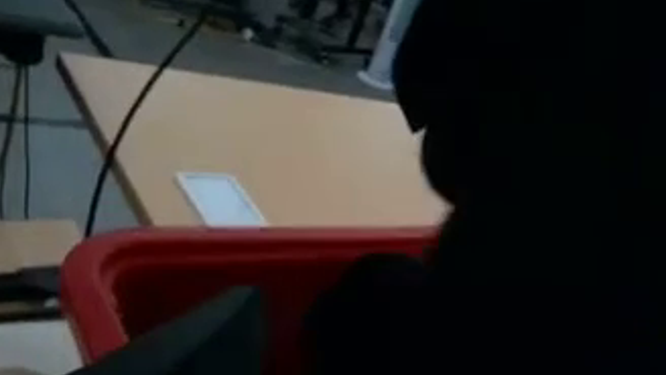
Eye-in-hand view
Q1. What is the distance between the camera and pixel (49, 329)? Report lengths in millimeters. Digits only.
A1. 584

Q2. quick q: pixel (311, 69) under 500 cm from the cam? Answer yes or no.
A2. yes

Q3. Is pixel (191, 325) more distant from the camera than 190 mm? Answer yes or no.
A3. no

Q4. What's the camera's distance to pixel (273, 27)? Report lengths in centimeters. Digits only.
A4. 406.1

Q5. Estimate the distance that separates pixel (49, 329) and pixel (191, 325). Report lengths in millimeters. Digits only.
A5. 547

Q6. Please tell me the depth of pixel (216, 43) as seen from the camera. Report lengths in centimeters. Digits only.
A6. 369.8

